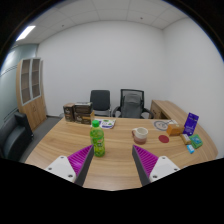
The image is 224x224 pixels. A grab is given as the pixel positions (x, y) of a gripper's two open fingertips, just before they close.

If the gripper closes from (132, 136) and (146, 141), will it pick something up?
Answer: No

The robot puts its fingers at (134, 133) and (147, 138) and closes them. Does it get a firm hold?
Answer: Yes

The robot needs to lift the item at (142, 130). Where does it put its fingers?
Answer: [[134, 133], [148, 136]]

